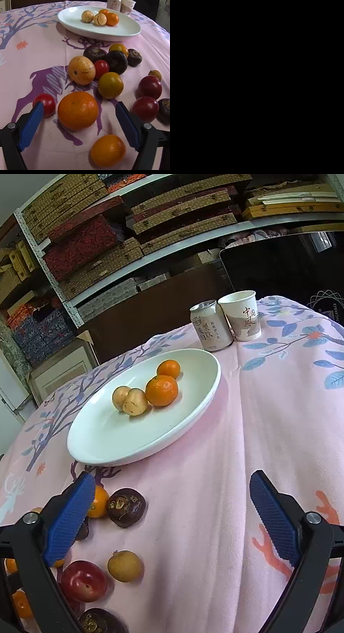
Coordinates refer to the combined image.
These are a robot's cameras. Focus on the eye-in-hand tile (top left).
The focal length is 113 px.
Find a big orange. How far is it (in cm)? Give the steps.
Location: (78, 110)
Edges: (57, 115), (98, 106)
Size in pixels = √((98 - 57)² + (115 - 106)²) = 42 px
True size ≈ 4.5 cm
Distance from the camera = focal length × true size / size in pixels = 113 × 4.5 / 42 = 12.1 cm
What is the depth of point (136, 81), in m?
0.186
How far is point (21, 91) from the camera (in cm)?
15.7
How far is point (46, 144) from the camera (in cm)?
11.0
